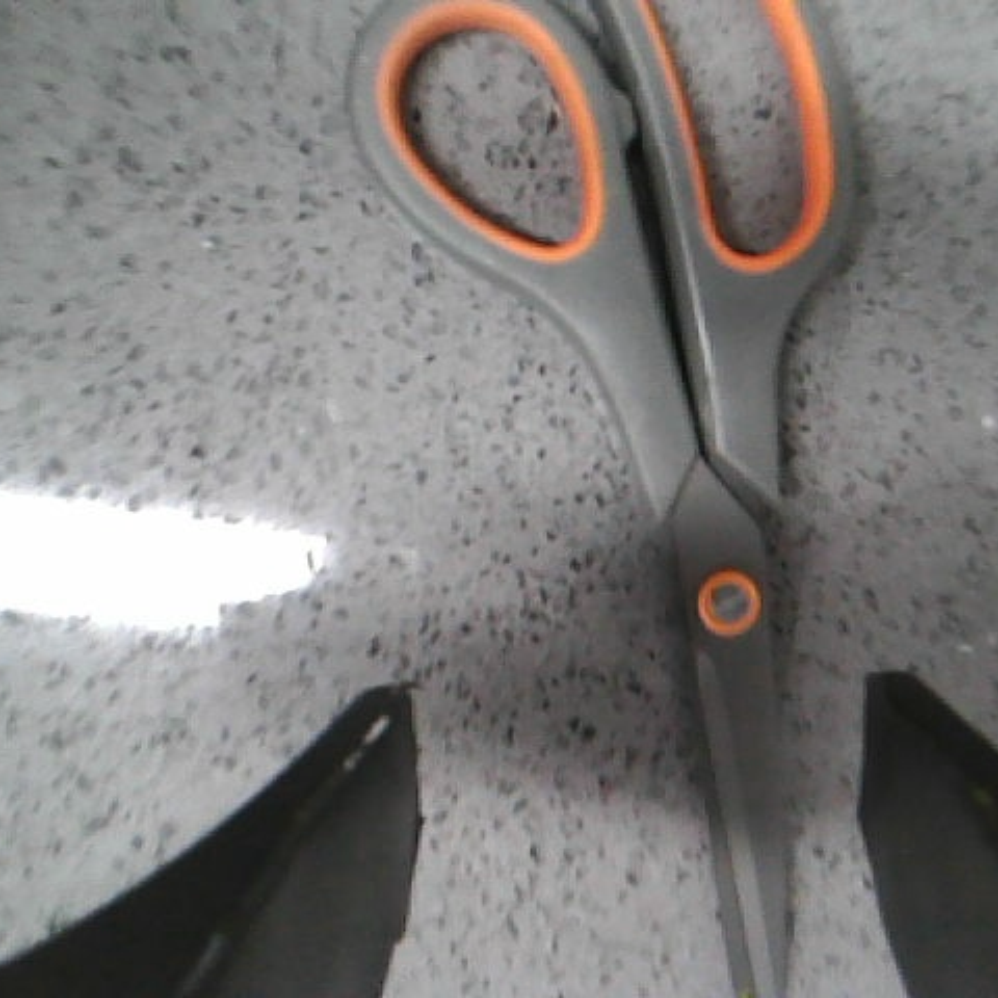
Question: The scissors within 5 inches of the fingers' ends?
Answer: yes

